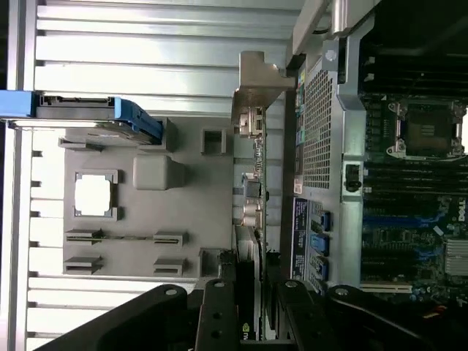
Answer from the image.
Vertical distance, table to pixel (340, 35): 15.3 centimetres.
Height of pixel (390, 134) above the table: 1.5 centimetres.
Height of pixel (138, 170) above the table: 14.6 centimetres.
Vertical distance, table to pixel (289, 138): 1.5 centimetres.
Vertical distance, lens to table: 37.7 centimetres.
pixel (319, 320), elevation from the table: 29.5 centimetres.
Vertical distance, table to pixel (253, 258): 23.6 centimetres.
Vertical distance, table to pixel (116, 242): 2.0 centimetres.
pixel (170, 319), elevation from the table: 28.2 centimetres.
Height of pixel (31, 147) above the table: 0.0 centimetres.
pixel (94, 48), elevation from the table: 0.0 centimetres.
